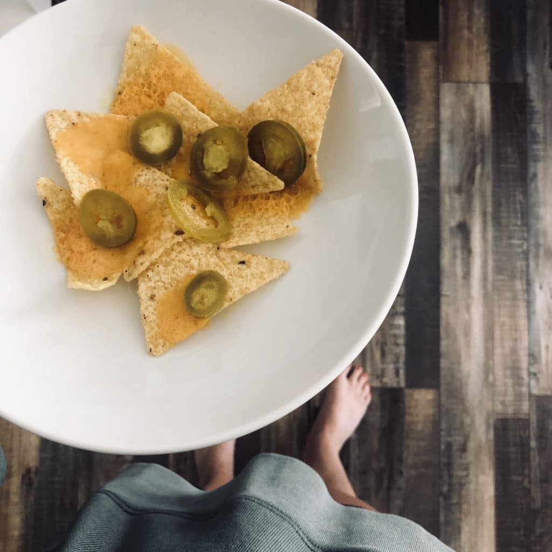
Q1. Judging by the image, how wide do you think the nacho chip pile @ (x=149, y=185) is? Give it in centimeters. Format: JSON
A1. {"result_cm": 17.6}

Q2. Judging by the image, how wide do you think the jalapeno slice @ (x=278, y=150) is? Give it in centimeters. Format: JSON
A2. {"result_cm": 3.3}

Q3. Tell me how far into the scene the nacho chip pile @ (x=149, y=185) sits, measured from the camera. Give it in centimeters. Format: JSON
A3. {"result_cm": 41.5}

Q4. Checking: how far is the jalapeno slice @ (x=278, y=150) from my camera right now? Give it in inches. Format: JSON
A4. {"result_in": 16.2}

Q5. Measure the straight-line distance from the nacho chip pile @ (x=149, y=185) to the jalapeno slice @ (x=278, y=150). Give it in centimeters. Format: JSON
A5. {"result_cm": 6.7}

